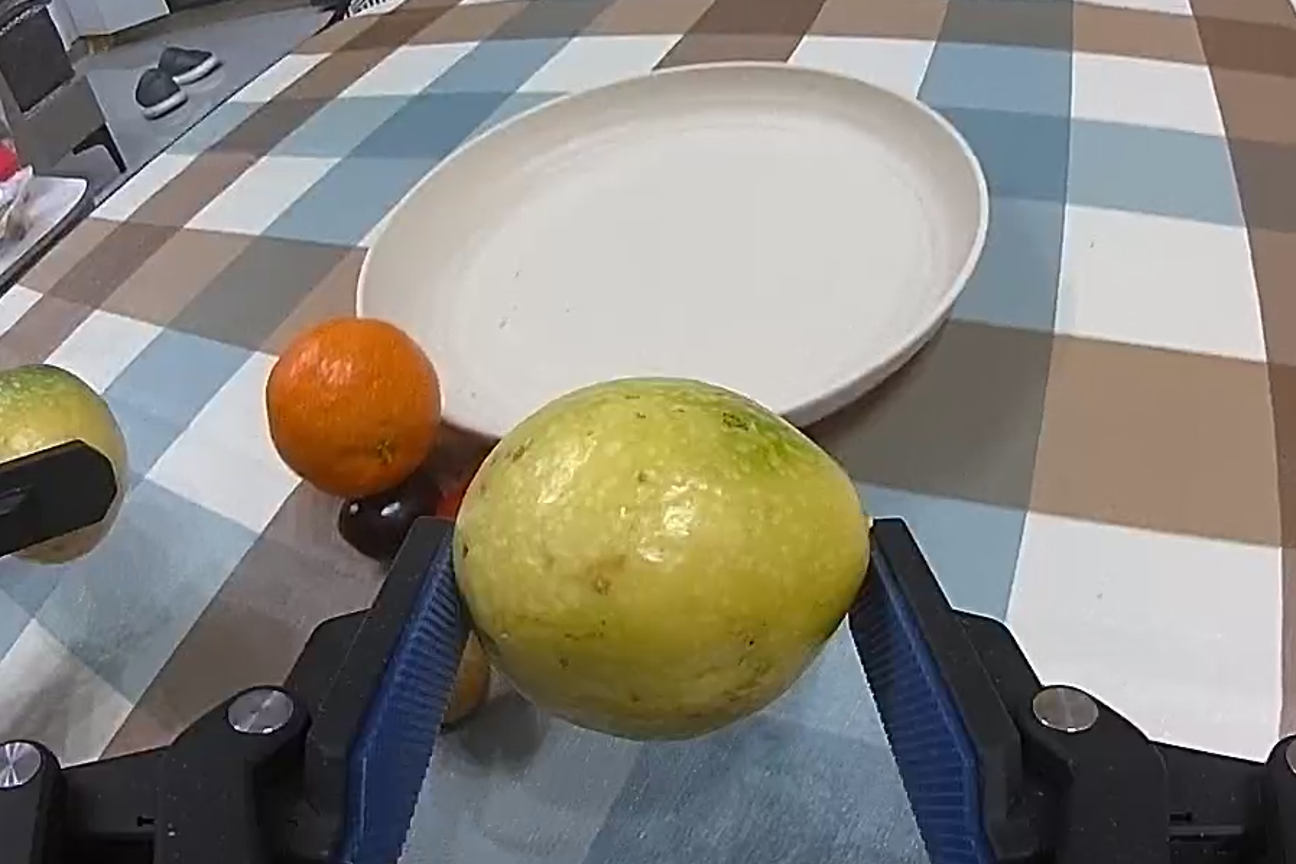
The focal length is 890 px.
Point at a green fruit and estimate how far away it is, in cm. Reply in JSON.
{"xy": [661, 552], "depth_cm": 10.6}
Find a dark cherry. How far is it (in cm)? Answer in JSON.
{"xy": [380, 520], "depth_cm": 23.6}
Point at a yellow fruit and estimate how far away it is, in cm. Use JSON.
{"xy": [26, 409], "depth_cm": 15.6}
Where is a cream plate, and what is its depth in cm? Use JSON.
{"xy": [749, 227], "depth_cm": 34.2}
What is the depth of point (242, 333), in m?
0.368
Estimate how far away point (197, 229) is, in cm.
45.9
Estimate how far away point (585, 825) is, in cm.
18.3
